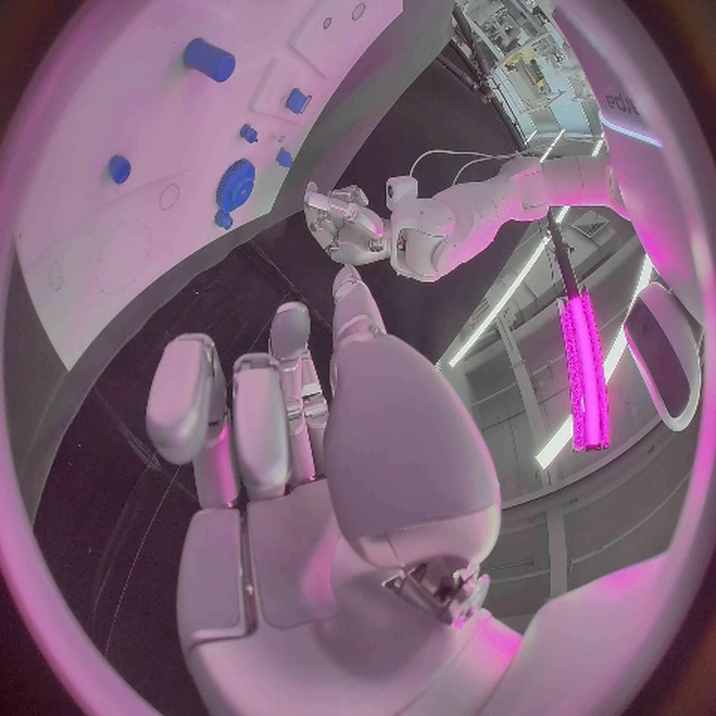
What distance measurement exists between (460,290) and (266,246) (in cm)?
112.6

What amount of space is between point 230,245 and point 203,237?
9.7cm

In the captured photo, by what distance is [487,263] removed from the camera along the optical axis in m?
1.112

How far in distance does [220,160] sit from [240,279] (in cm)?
65.6

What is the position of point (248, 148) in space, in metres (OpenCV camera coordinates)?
(-0.125, -0.204, 0.174)

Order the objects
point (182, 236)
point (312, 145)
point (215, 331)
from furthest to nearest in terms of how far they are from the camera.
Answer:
point (215, 331)
point (312, 145)
point (182, 236)

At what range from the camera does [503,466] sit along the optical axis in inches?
76.40

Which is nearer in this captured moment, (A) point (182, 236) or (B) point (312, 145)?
(A) point (182, 236)

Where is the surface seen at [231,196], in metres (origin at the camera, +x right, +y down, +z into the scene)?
(-0.147, -0.160, 0.191)

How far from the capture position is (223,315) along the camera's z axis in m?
0.706

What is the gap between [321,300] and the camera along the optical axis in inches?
35.15

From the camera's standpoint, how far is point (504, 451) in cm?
201.6

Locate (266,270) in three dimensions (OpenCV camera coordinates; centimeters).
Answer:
(-35.1, -28.9, 75.8)

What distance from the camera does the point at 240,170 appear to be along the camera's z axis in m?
0.180

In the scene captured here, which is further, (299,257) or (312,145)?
(299,257)

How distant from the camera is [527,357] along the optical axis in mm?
2122

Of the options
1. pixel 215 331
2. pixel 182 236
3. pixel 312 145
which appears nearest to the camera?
pixel 182 236

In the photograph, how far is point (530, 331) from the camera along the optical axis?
2.186 m

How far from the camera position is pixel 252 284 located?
2.462 feet

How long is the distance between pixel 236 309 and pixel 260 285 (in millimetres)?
127

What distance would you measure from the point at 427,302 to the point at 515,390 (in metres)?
2.060

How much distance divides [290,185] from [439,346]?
1205mm
